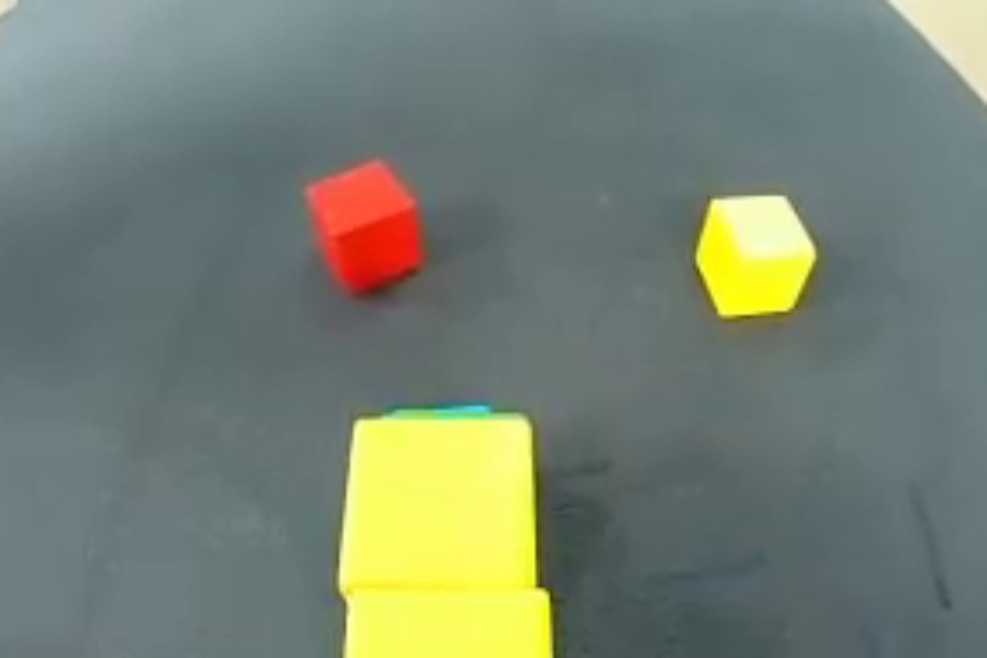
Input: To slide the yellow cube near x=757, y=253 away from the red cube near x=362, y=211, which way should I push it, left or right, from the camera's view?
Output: Right.
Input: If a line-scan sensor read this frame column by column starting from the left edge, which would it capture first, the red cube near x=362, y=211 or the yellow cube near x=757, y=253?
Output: The red cube.
